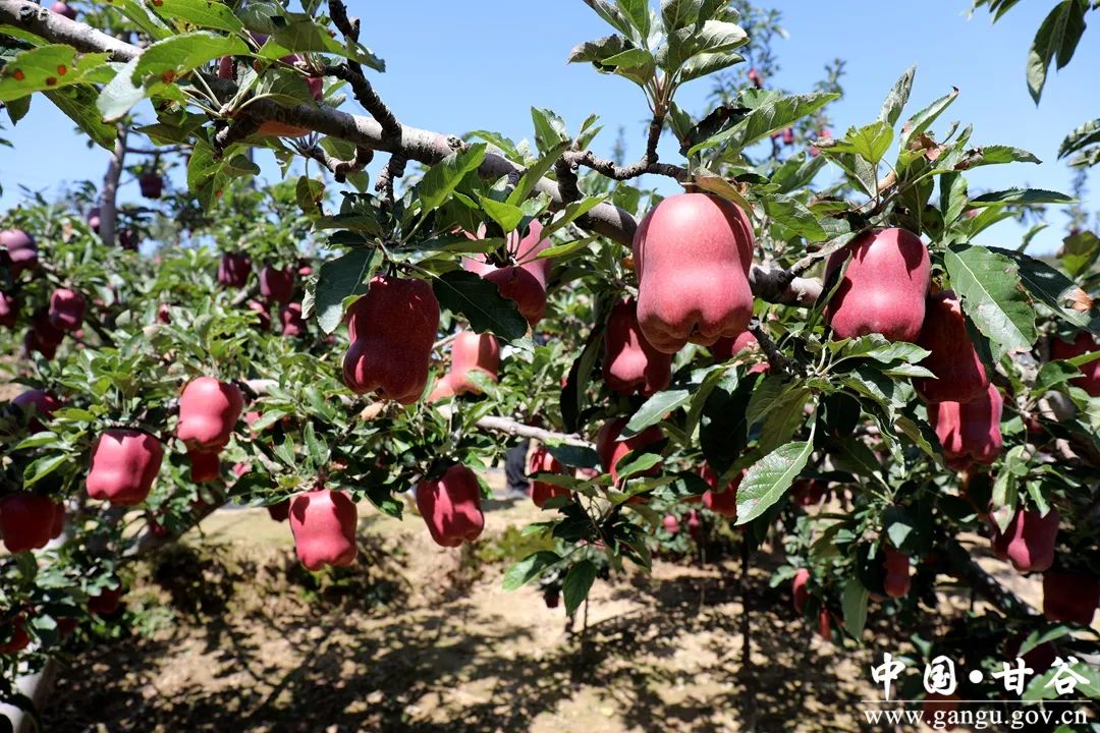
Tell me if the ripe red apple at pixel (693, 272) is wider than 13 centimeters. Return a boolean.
False
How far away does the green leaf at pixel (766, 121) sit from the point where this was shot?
44.3 centimeters.
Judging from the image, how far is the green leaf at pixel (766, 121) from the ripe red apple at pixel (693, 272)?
My estimate is 9.1 centimeters.
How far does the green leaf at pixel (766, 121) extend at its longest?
About 8.7 centimeters.
